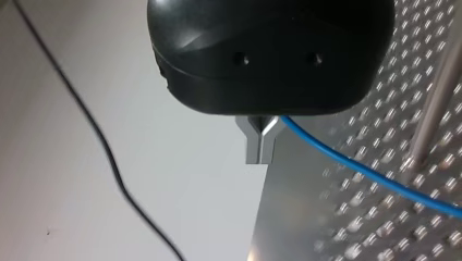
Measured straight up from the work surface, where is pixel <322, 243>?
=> It's 0.0 cm up.
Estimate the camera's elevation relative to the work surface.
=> The camera is at 25.4 cm.
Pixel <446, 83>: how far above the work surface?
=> It's 9.6 cm up.
